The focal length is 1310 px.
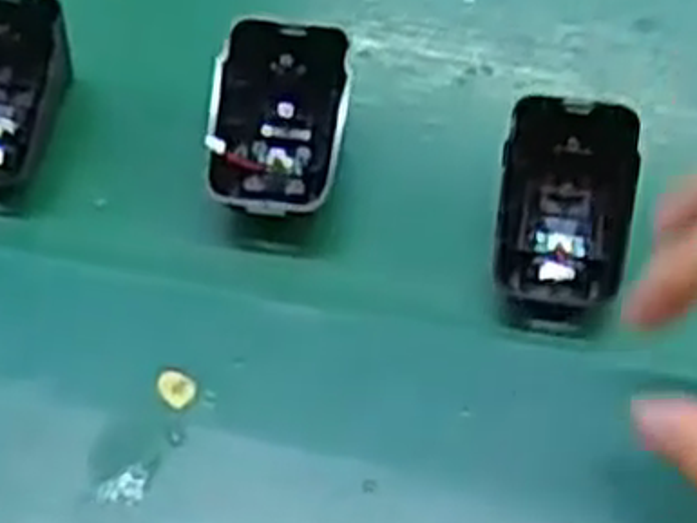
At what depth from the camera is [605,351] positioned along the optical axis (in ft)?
1.419

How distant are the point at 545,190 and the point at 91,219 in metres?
0.159

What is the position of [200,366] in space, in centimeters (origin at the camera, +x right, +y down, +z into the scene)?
(-4.8, 3.4, 43.2)

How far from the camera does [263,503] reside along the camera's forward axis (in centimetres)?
40.1

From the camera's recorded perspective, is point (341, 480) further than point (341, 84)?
No

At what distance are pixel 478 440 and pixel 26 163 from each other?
7.43 inches

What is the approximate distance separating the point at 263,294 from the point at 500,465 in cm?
10.5

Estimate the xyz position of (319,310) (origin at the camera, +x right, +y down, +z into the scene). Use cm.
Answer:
(-1.0, 1.7, 45.3)

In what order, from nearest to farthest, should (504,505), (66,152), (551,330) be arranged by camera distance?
(504,505) < (551,330) < (66,152)

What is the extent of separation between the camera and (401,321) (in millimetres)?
450

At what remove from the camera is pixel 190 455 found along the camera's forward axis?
1.352 feet

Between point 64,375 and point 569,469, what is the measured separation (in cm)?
16.4

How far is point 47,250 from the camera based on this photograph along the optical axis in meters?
0.465

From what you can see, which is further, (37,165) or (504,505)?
(37,165)

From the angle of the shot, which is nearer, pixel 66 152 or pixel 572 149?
pixel 572 149

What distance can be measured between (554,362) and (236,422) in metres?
0.106

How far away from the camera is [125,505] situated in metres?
0.405

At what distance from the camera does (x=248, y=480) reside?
1.331 ft

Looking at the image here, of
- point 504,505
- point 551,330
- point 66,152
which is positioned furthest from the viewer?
point 66,152

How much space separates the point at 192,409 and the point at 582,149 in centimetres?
15.6

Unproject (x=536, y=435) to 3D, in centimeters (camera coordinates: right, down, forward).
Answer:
(6.0, 5.5, 41.3)

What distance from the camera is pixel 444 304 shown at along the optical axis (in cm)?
45.6

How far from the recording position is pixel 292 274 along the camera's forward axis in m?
0.465
